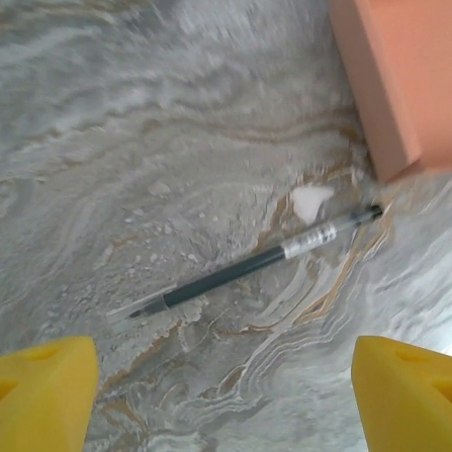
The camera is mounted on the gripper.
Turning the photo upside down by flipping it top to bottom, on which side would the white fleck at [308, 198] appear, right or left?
right

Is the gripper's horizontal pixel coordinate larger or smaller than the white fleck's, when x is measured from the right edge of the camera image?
larger

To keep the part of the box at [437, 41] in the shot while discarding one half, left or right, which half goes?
left

